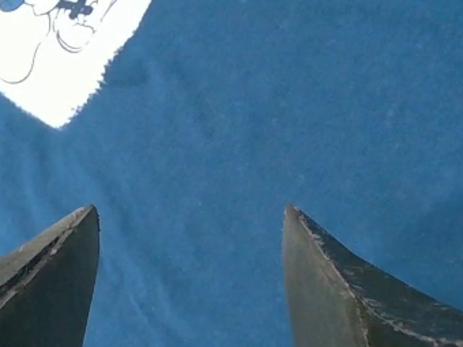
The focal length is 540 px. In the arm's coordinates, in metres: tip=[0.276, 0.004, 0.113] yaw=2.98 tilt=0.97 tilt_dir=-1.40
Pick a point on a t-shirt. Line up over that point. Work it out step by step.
T-shirt: at (188, 34)
Where the gripper would land: (294, 200)
Error right in the image ≈ -0.052 m
Error up in the image ≈ 0.080 m
Image right, in the arm's axes = (cos(yaw), sin(yaw)) = (cos(2.98), sin(2.98)) = (-0.987, 0.161)
Image up, in the arm's axes = (-sin(yaw), cos(yaw)) = (-0.161, -0.987)
Move = error right · image right + error up · image up = -0.052 · (-0.987, 0.161) + 0.080 · (-0.161, -0.987) = (0.038, -0.087) m
Goal = tip + move = (0.276, 0.004) + (0.038, -0.087) = (0.314, -0.083) m
Distance to move = √(0.038² + (-0.087)²) = 0.095 m
Lined up already (within 0.02 m)? 0.095 ≥ 0.02, so no
